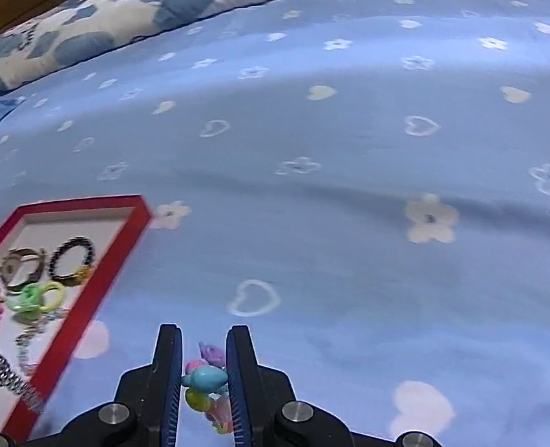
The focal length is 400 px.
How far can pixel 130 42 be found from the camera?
96.8 centimetres

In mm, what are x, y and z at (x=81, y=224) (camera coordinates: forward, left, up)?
(418, 220, 0)

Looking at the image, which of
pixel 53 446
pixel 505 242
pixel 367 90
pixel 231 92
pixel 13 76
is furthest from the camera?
pixel 13 76

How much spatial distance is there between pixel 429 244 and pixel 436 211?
3.5cm

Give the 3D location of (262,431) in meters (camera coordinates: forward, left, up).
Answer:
(0.076, 0.001, -0.044)

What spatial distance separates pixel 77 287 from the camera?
0.34 m

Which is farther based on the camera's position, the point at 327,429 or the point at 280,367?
the point at 280,367

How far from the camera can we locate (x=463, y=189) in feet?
1.02

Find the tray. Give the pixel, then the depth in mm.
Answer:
(88, 308), 305 mm

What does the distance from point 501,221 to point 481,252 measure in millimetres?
37

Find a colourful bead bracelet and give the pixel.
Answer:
[208, 389]

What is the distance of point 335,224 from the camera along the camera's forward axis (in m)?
0.32

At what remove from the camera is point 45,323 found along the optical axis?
311 mm

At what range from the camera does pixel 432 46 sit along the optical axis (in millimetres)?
513

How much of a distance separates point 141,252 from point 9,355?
0.16 meters

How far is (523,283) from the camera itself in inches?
9.20

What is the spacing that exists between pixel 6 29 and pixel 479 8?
1.67m

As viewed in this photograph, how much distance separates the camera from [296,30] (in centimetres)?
67.8

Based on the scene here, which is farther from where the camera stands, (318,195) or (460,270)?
(318,195)
